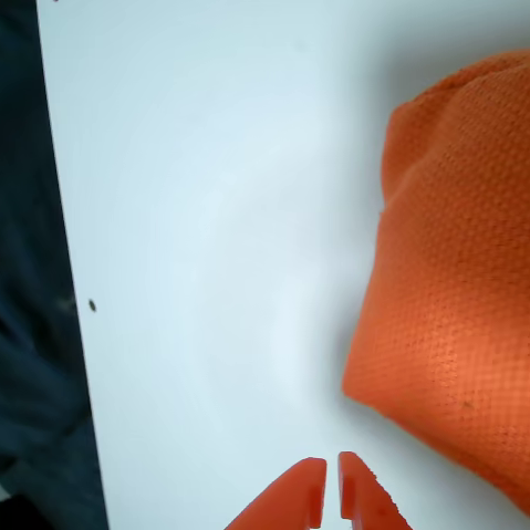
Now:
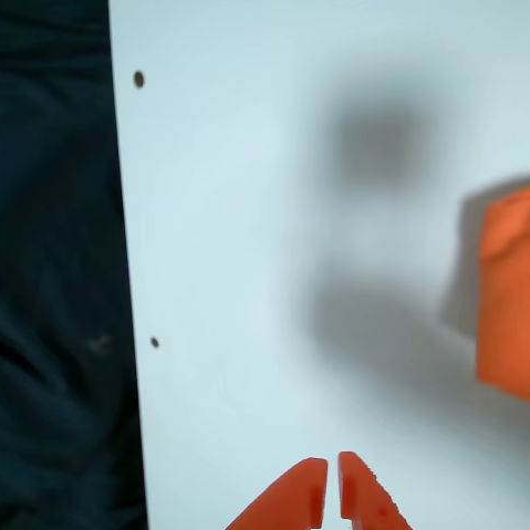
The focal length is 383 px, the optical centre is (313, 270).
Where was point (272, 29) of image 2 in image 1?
out of view
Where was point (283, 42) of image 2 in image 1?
out of view
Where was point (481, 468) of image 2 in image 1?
out of view
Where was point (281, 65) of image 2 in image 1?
out of view
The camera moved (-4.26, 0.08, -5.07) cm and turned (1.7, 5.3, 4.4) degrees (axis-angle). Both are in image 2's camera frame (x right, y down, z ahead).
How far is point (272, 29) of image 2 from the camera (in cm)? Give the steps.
In image 1: out of view, so can't triangulate
Estimated depth ≈ 15.1 cm
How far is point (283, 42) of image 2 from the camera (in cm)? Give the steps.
In image 1: out of view, so can't triangulate
Estimated depth ≈ 15.1 cm
